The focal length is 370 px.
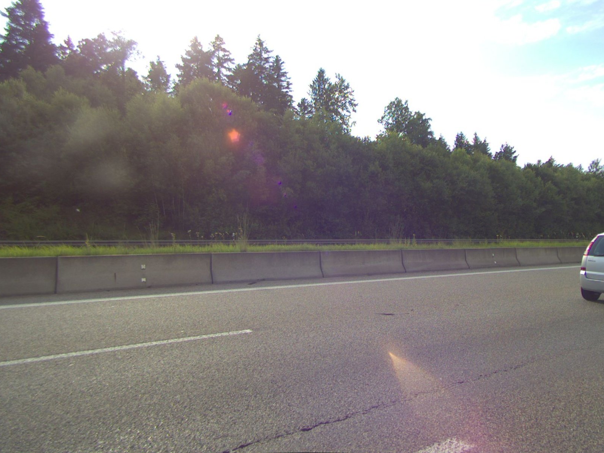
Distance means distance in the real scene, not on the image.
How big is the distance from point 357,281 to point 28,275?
7.82 meters

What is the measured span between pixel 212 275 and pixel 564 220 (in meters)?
67.4

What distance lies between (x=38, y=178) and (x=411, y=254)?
29.5m

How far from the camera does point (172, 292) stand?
845 centimetres

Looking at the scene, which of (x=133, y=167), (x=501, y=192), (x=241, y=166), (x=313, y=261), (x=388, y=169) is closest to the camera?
(x=313, y=261)

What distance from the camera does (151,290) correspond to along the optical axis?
8722 millimetres

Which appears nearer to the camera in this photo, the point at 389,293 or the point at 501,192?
the point at 389,293

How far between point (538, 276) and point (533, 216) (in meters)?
52.1

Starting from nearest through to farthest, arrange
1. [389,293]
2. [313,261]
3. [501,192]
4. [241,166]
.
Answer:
[389,293], [313,261], [241,166], [501,192]

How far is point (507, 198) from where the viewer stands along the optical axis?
51518 millimetres

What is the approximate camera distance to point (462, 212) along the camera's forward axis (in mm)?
48163

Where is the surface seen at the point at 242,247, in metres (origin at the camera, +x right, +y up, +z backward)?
(-1.73, -0.60, -10.98)

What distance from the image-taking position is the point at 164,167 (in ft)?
96.1

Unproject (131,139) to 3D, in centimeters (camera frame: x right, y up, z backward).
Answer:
(-1317, 647, -2920)

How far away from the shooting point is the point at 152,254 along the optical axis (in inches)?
378

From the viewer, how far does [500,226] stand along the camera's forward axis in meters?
50.8

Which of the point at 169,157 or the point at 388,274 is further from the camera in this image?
the point at 169,157

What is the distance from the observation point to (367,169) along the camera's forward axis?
124 ft

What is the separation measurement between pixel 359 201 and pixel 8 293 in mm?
33704

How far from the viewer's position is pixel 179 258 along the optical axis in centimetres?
991

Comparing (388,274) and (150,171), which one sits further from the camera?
(150,171)

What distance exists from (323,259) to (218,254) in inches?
135

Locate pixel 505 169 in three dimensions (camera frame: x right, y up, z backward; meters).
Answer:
(29.89, 8.01, -53.84)
